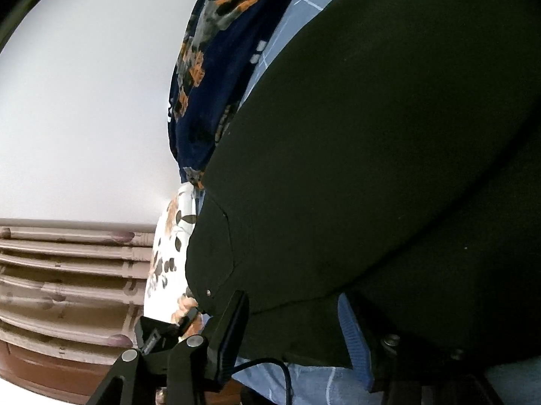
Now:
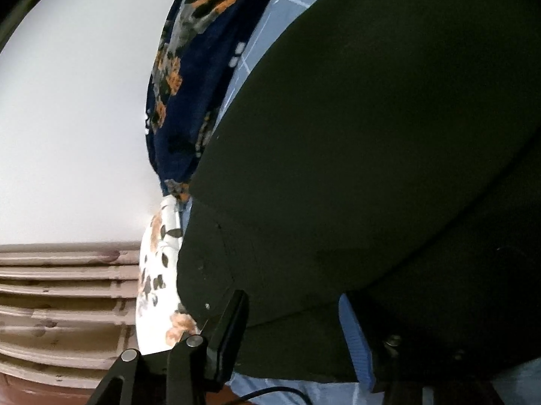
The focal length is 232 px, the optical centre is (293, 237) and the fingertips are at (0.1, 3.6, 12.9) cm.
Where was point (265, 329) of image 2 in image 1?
[258, 315]
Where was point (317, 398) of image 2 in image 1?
[296, 379]
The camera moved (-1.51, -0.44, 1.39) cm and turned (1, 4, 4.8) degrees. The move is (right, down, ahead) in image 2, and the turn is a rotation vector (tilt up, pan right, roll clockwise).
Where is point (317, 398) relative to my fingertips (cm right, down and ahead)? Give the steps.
Same point in image 1: (296, 379)
Lens distortion: too large to triangulate
Depth ≈ 14.0 cm
Right of the camera ≈ 1.8 cm
Down from the camera ≈ 11.9 cm
Offset = (right, down, depth) - fingertips = (1.8, 11.9, 14.0) - (0.1, 3.6, 12.9) = (1.7, 8.3, 1.1) cm
Would closing now pinch that exact spot? no
